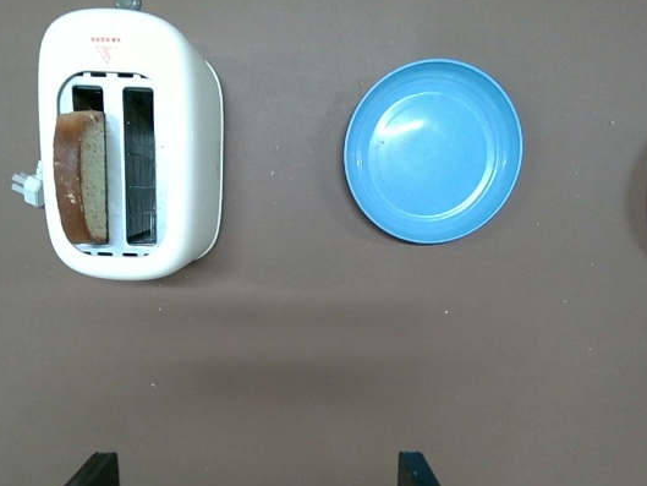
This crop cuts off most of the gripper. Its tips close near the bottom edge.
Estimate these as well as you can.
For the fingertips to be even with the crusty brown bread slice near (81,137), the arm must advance 19.6cm.
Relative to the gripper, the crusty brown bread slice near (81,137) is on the left.
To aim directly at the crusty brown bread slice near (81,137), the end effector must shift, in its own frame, up.
